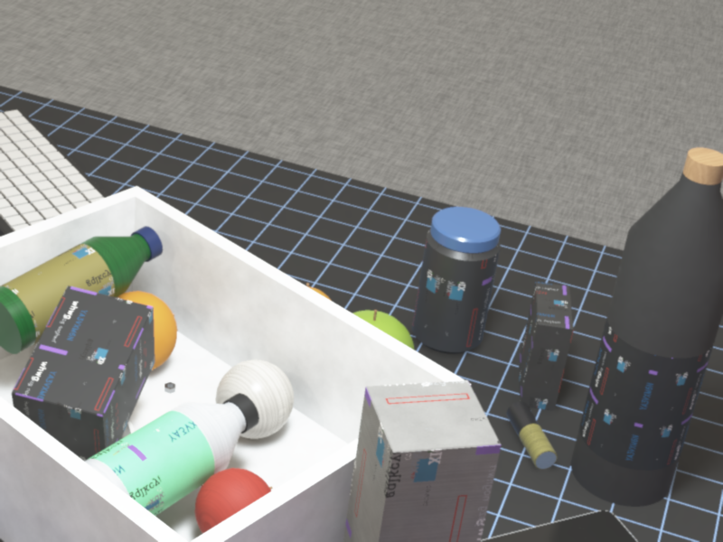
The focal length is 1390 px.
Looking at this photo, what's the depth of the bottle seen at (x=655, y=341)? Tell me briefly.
About 42.9 inches.

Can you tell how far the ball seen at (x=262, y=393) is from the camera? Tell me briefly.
About 45.4 inches from the camera.

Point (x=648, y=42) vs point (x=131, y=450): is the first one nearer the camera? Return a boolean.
False

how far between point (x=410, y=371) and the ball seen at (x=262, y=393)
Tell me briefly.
About 5.1 inches apart.

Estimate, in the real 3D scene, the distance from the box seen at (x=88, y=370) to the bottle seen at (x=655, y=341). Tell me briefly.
They're about 17.4 inches apart.

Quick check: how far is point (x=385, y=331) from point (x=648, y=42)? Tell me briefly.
Just about 112.6 inches.

